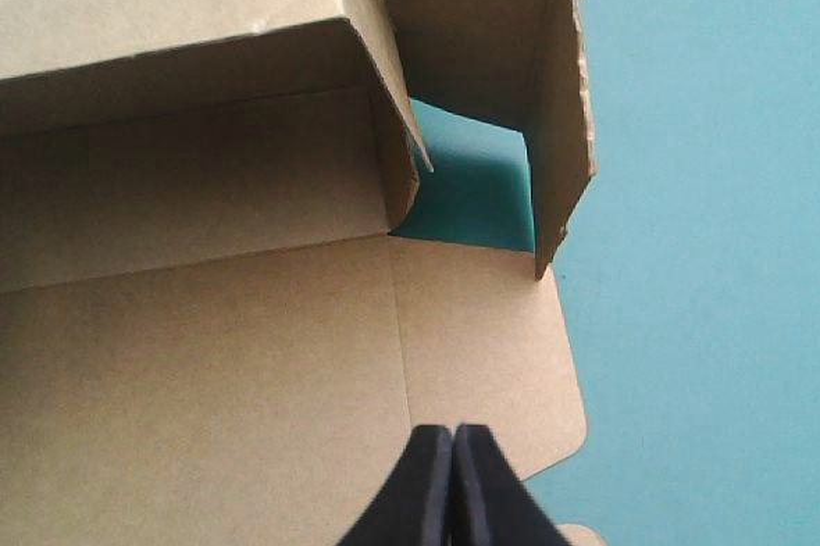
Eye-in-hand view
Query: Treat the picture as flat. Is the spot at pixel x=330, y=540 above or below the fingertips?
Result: In the picture, the spot at pixel x=330, y=540 is below the fingertips.
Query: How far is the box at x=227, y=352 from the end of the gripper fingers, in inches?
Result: Something like 12.1 in.
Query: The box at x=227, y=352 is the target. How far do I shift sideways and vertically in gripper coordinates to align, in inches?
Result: Move the gripper 5.0 in to the left and 4.0 in down.
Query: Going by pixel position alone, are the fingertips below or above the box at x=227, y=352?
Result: In the image, the fingertips are below the box at x=227, y=352.
